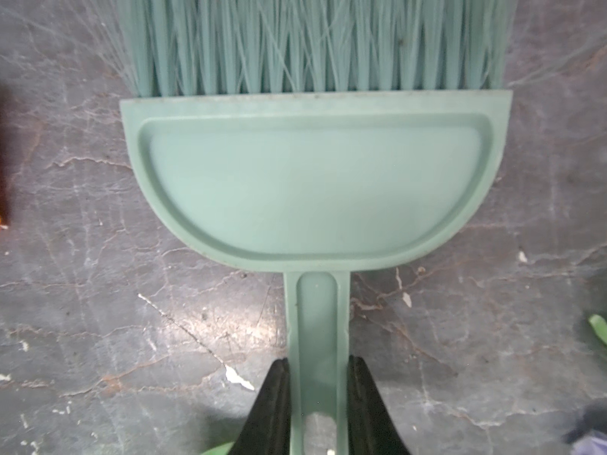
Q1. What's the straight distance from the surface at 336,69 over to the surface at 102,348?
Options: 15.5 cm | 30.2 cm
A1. 15.5 cm

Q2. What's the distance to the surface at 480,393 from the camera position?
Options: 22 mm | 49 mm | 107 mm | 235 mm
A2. 107 mm

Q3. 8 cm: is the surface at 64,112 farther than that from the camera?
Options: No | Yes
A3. Yes

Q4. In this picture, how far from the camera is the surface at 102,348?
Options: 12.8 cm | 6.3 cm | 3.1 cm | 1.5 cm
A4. 12.8 cm

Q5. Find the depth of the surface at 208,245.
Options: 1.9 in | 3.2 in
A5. 3.2 in

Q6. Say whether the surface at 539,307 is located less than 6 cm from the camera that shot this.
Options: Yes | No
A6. No

